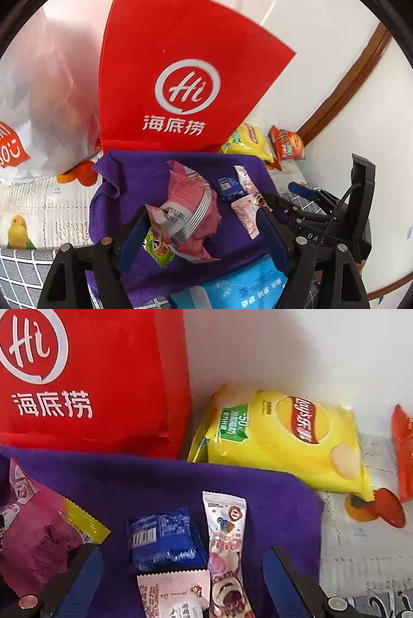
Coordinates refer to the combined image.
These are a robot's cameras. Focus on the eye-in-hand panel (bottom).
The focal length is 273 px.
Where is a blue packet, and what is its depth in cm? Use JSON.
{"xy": [165, 539], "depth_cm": 20.5}
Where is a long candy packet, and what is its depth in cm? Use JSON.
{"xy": [228, 570], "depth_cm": 17.9}
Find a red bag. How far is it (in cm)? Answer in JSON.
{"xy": [72, 332], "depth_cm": 16.0}
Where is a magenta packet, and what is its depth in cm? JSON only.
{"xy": [37, 526], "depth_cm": 17.4}
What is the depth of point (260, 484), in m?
0.220
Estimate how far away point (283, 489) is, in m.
0.213
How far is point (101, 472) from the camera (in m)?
0.248
